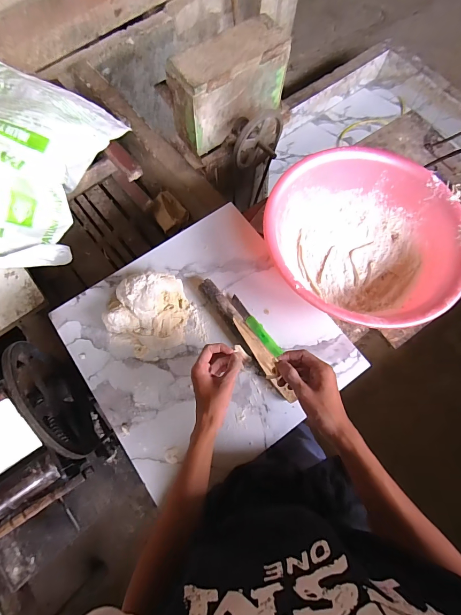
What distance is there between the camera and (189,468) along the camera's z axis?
0.432 m

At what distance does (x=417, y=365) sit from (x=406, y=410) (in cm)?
24.2

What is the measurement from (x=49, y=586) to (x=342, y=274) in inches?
55.75

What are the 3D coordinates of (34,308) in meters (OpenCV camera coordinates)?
(-0.557, 0.002, 0.907)

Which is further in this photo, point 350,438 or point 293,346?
point 293,346

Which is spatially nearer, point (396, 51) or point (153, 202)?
point (153, 202)

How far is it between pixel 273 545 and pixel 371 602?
136mm

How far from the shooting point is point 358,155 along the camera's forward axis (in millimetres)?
714

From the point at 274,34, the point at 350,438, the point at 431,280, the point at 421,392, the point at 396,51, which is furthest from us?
the point at 396,51

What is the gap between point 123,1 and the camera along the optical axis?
128.1 centimetres

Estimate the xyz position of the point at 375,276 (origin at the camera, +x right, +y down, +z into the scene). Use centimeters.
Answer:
(33.2, -7.1, 73.3)

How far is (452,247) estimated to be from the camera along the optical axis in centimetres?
67.4

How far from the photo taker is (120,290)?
64.5cm

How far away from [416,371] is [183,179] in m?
1.496

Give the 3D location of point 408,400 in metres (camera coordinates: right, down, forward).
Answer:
(0.938, 0.491, 1.678)

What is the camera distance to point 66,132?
90.2 centimetres

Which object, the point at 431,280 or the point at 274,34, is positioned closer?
the point at 431,280

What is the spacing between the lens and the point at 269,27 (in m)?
0.909

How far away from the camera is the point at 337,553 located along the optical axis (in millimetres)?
302

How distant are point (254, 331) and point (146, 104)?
4.819 ft

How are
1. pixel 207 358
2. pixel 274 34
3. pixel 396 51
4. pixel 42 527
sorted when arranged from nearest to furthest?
pixel 207 358 → pixel 42 527 → pixel 274 34 → pixel 396 51

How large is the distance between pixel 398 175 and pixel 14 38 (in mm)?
1375

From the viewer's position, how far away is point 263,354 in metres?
0.637
